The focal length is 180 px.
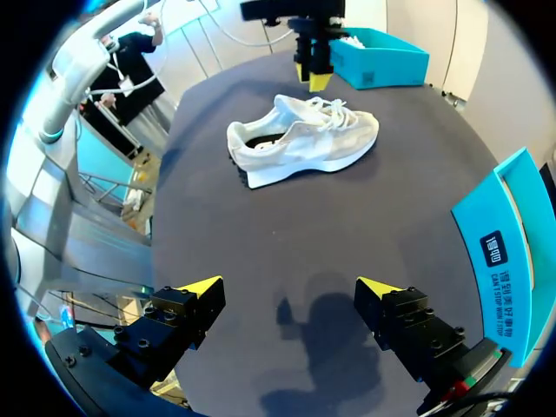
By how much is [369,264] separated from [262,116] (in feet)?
1.40

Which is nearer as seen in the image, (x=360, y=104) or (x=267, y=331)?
(x=267, y=331)

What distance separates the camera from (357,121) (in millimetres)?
277

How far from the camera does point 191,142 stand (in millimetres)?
463

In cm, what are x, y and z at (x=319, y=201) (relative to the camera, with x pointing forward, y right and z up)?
(31.2, 5.0, 2.0)

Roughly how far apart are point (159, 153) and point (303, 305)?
1393 millimetres

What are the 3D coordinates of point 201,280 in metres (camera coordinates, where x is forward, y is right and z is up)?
(0.298, -0.167, -0.124)

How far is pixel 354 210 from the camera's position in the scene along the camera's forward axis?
294 mm

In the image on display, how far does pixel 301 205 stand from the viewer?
0.32m

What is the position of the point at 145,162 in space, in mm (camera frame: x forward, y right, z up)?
(1872, -1999, 717)

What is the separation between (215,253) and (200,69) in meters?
2.17

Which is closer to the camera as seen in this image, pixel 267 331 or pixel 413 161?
pixel 267 331

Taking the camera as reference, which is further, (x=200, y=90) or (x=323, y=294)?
(x=200, y=90)

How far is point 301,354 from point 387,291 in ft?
0.73

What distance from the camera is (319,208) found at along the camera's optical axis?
1.007 feet

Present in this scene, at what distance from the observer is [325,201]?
31.0 centimetres

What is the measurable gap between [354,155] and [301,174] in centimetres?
10.6

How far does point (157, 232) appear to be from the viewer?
0.36 metres

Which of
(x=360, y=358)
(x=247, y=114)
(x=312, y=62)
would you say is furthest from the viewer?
(x=247, y=114)

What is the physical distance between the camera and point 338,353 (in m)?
0.21

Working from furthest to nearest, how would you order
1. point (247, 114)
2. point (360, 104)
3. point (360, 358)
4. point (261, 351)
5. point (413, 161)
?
1. point (247, 114)
2. point (360, 104)
3. point (413, 161)
4. point (261, 351)
5. point (360, 358)

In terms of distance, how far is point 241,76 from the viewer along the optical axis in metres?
0.59

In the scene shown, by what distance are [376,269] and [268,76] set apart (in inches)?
27.42
